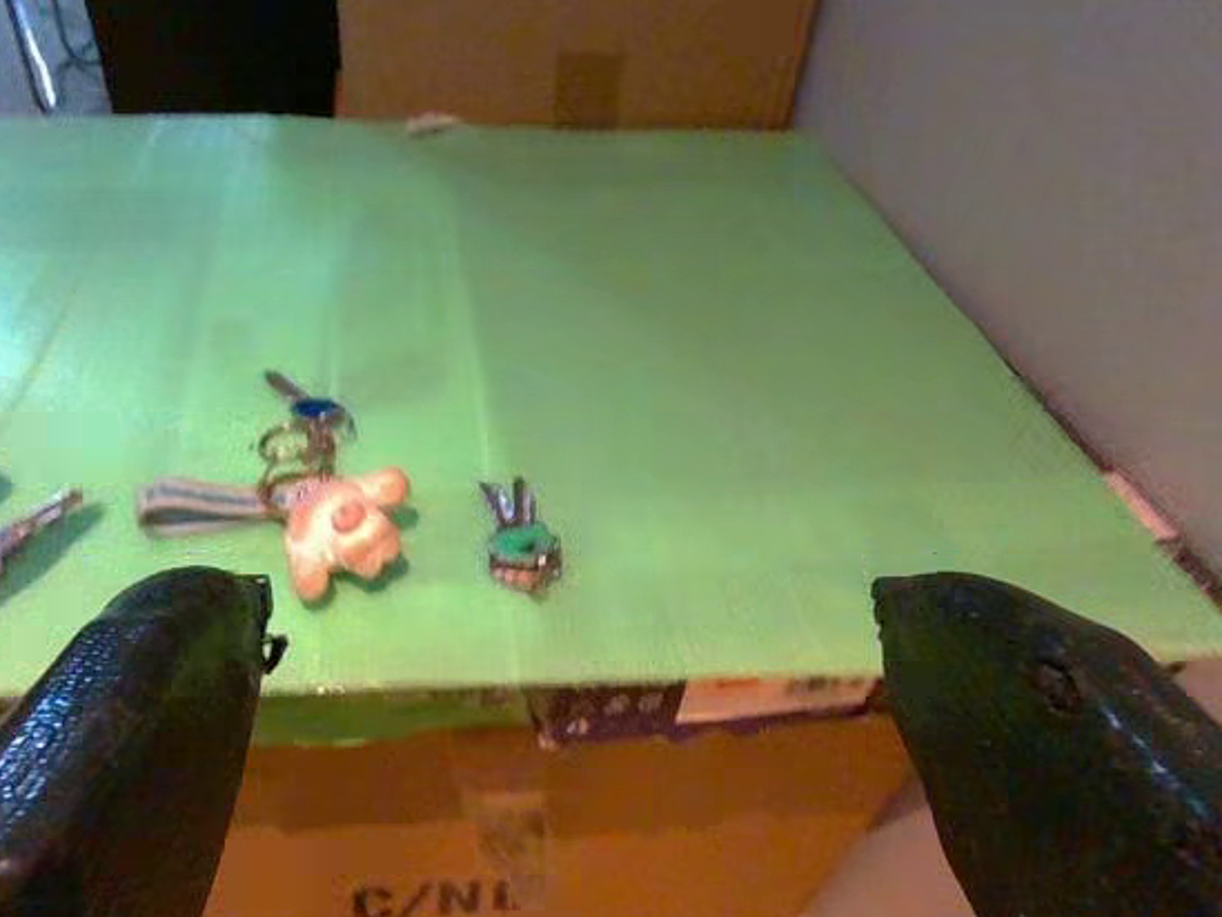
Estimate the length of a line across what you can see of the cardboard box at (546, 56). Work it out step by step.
True span ≈ 28.8 cm
Opposite edges: (343, 56), (802, 56)
Apparent span = 802 - 343 = 459 px
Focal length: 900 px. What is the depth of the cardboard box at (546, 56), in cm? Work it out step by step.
Distance from the camera = focal length × true span / apparent span = 900 × 28.8 / 459 = 56.5 cm
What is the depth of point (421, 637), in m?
0.277
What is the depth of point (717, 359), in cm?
39.1
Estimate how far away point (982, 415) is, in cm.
37.3
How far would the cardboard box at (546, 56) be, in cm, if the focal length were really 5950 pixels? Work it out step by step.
Distance from the camera = focal length × true span / apparent span = 5950 × 28.8 / 459 = 373.3 cm
